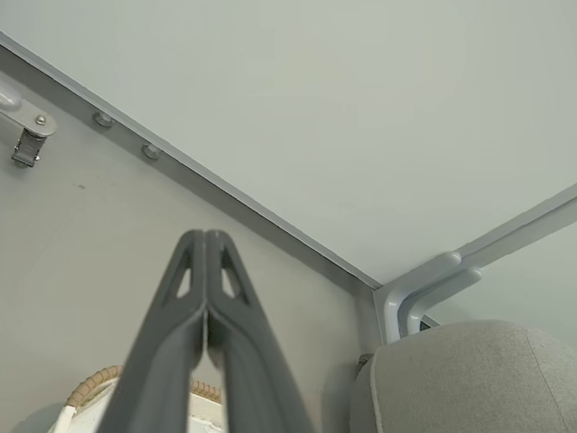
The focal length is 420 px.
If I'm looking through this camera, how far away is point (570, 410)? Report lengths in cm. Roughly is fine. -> That's 55 cm.
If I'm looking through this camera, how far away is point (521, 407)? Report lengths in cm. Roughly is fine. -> That's 55 cm.
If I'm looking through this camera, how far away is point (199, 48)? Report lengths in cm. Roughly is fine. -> That's 66 cm.
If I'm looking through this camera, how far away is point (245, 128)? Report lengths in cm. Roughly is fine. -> That's 75 cm.
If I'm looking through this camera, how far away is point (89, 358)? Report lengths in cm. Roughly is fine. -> That's 51 cm.
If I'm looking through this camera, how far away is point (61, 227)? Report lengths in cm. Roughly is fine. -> That's 60 cm.
